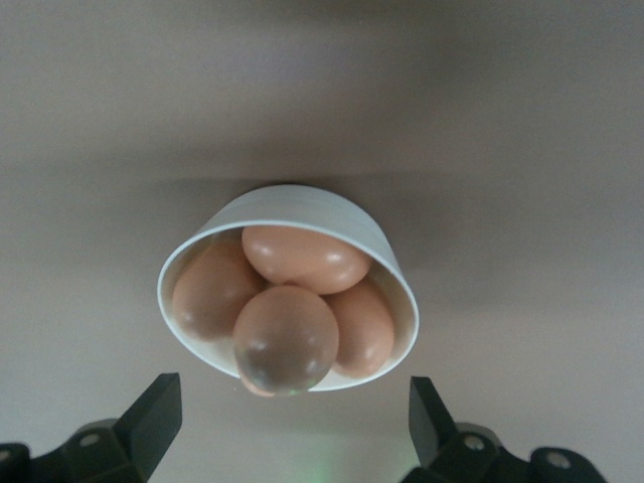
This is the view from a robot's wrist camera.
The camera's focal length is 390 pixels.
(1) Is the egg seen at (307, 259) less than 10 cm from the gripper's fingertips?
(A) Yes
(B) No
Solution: (A)
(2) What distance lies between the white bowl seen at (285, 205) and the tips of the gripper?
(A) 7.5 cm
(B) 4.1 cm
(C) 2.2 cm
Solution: (A)
